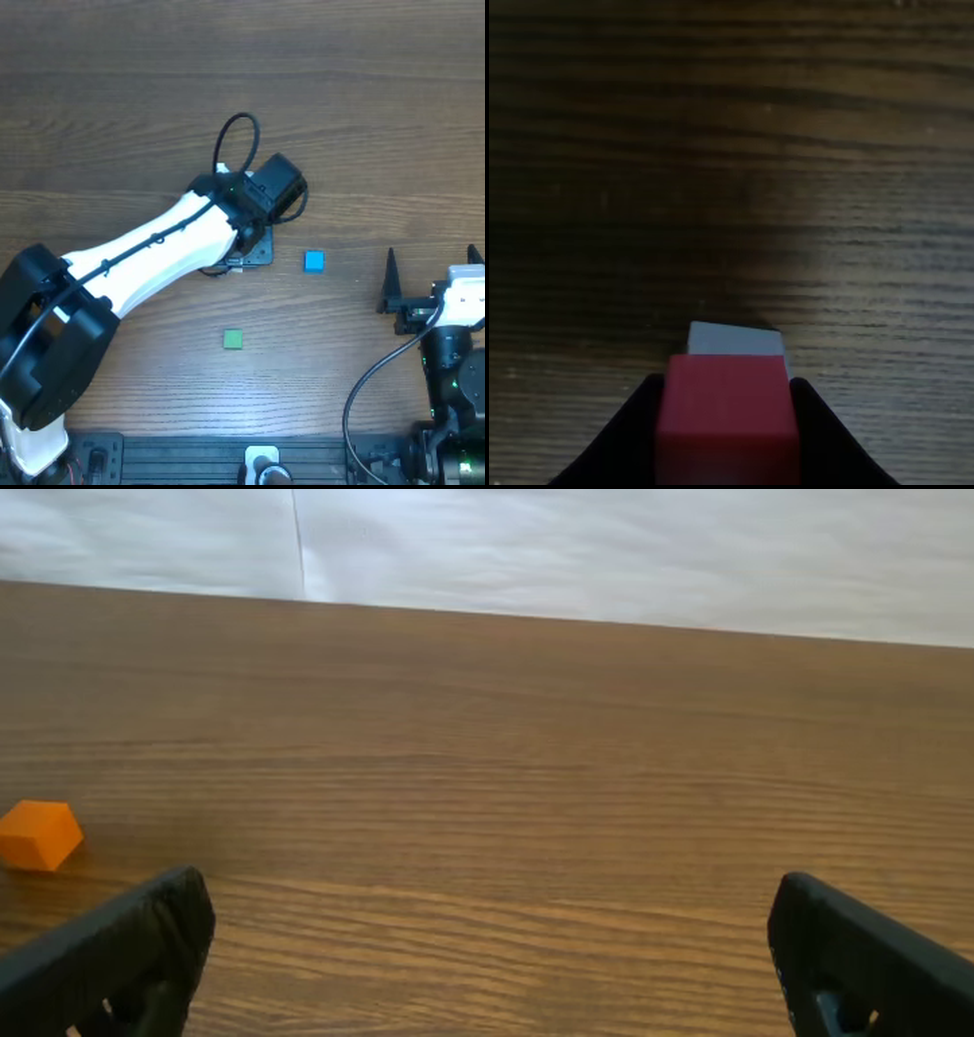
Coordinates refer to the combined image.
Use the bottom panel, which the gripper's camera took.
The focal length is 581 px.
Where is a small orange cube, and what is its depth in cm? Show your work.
Location: (34, 835)
Edges: (35, 800), (35, 870)
Size in the image = 870 - 800 = 70 px
True size: about 3.7 cm
Depth = focal length * true size / size in the image = 581 * 3.7 / 70 = 30.7 cm
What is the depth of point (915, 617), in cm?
62.1
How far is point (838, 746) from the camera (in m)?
0.46
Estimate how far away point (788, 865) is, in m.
0.34
